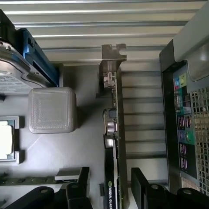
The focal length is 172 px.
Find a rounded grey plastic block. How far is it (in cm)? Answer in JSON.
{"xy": [52, 110], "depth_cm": 10.4}
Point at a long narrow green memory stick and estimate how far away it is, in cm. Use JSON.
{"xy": [14, 180], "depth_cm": 22.4}
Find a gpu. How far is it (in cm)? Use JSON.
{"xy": [117, 131], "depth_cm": 16.5}
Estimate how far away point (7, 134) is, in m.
0.225
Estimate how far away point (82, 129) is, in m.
0.243
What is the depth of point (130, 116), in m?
0.251
